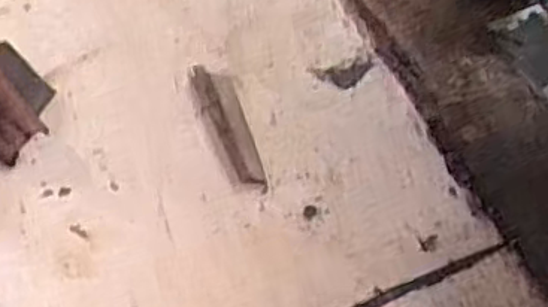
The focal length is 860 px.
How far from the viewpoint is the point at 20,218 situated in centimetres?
67.6

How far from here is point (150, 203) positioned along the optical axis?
2.267 ft

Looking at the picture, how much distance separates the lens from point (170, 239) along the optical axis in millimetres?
679

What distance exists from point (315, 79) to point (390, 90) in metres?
0.066

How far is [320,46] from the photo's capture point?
0.786 m

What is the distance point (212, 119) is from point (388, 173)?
0.154 m

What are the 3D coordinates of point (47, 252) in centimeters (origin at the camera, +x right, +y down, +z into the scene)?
(-17.6, 7.7, 66.4)

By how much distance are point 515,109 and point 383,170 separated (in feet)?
0.397

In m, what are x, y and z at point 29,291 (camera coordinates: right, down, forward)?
(-0.185, 0.105, 0.646)

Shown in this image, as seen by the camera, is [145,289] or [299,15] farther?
[299,15]

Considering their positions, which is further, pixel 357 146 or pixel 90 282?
pixel 357 146

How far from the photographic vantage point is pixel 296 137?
2.412ft

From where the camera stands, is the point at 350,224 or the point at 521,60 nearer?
the point at 350,224

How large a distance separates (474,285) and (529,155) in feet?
0.360

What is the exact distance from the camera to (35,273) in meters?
0.655

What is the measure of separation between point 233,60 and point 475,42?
0.719 ft

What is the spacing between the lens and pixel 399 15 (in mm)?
824

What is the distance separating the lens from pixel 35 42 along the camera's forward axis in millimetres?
757

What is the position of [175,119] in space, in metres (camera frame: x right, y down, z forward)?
(-0.084, -0.029, 0.731)

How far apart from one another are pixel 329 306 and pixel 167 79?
0.797ft

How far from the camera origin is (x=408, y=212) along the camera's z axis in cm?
71.2
